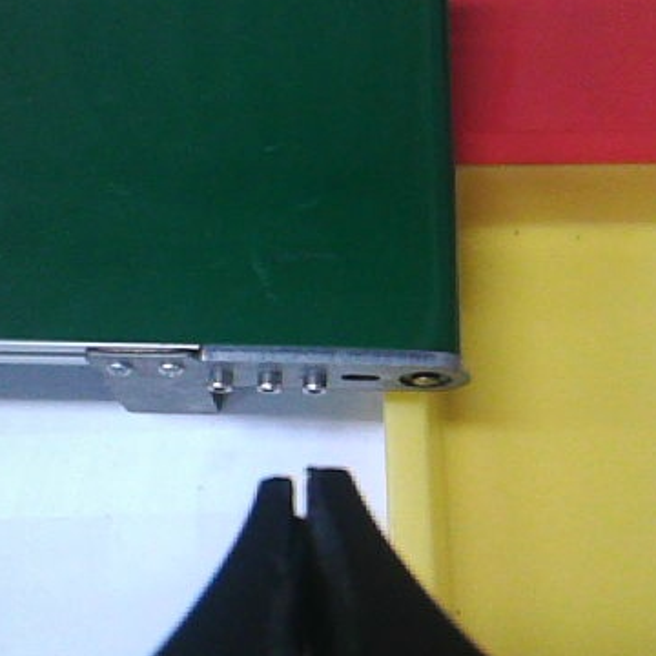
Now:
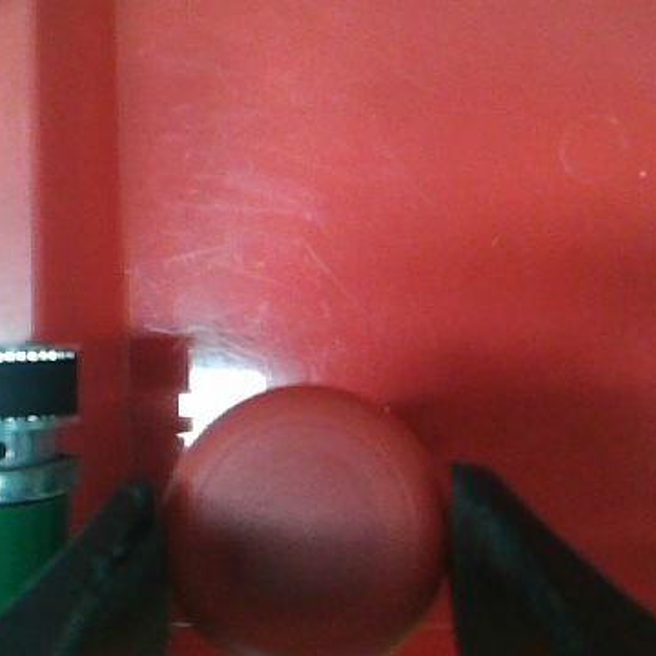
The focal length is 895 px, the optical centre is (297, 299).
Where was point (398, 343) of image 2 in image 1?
[570, 14]
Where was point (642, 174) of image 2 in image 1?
out of view
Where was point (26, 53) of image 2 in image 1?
out of view
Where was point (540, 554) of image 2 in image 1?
on the gripper
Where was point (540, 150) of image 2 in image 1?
out of view
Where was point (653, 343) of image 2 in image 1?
out of view
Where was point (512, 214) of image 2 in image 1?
out of view
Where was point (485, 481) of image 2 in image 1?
on the gripper
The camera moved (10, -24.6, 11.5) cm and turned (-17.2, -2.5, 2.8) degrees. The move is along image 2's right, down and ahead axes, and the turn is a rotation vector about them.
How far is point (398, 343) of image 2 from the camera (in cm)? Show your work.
In image 1: (570, 14)
Lens distortion: small
Without the rotation = (570, 14) rotated by (17.2, 2.5, -2.8) degrees = (639, -350)
Disparity in y = -350 - 343 = -693 px
Pixels from centre = -350 - 299 = -649 px
Depth = (focal length × move down - pixels from centre × move ahead) / disparity = (895 × (-24.6) - (-649) × 11.5) / (-693) = (-22017 - (-7463.5)) / (-693) = -14553.5 / (-693) = 21.0 cm
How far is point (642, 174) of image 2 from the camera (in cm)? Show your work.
In image 1: out of view, so can't triangulate
Depth by eye ≈ 21.0 cm
